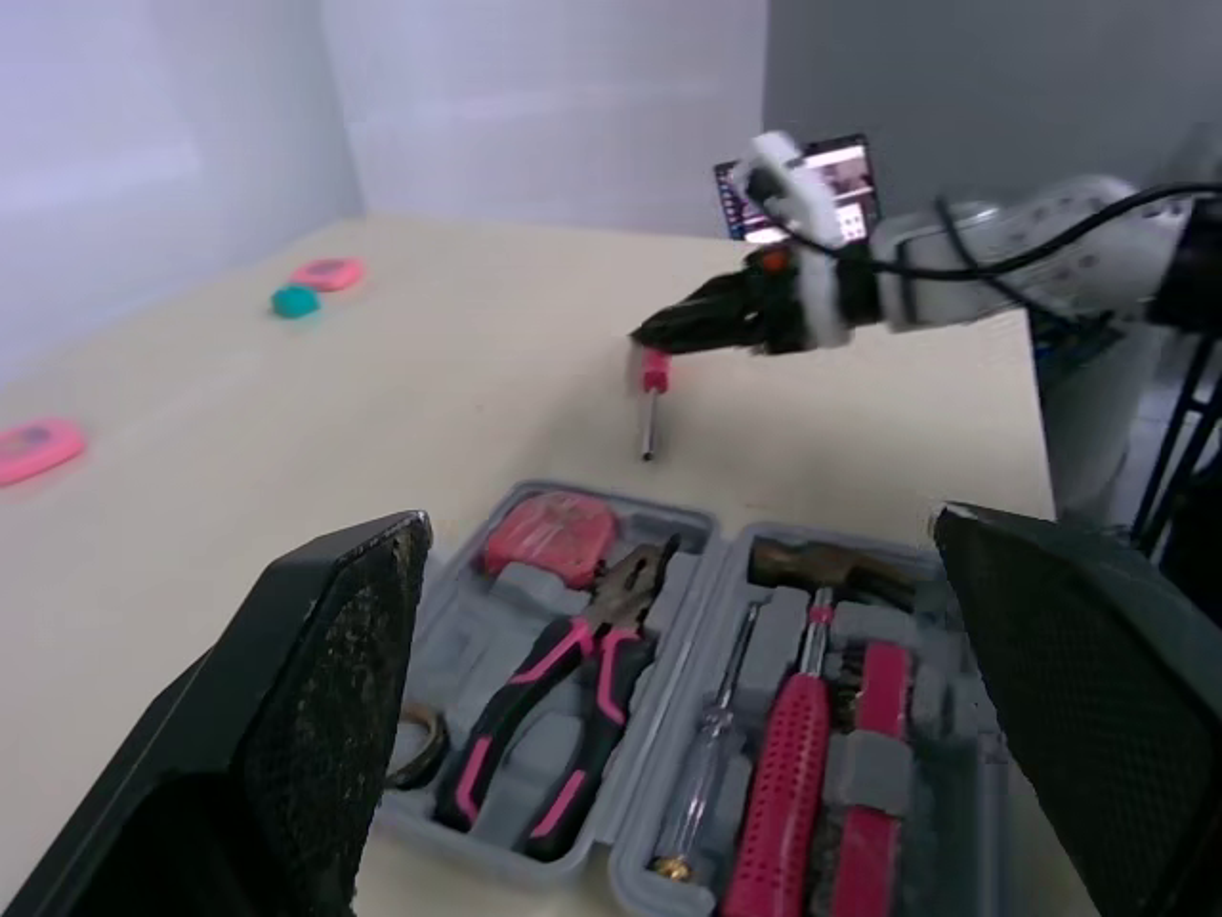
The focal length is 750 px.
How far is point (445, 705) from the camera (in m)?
0.300
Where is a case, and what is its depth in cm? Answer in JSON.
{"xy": [478, 621], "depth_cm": 34.2}
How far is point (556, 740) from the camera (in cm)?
28.4
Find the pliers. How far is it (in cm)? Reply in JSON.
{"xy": [604, 631], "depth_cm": 32.6}
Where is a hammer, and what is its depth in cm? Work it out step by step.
Pixel: (812, 564)
Edges: (751, 557), (913, 586)
Size in the image = √((913 - 751)² + (586 - 557)²) = 165 px
True size ≈ 7.2 cm
Distance from the camera = focal length · true size / size in the image = 750 · 7.2 / 165 = 32.7 cm
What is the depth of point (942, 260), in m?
0.349
